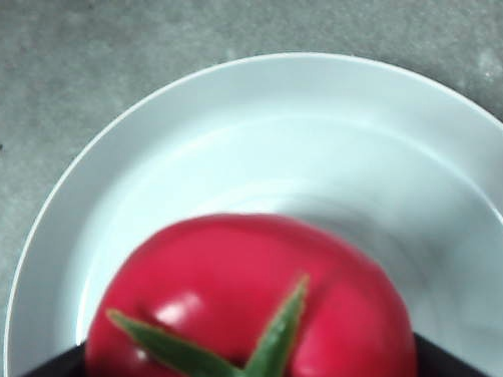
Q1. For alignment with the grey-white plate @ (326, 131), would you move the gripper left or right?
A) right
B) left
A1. A

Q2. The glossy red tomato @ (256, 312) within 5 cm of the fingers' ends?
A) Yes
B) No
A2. A

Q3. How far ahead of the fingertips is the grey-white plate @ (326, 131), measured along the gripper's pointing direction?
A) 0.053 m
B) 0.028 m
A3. A

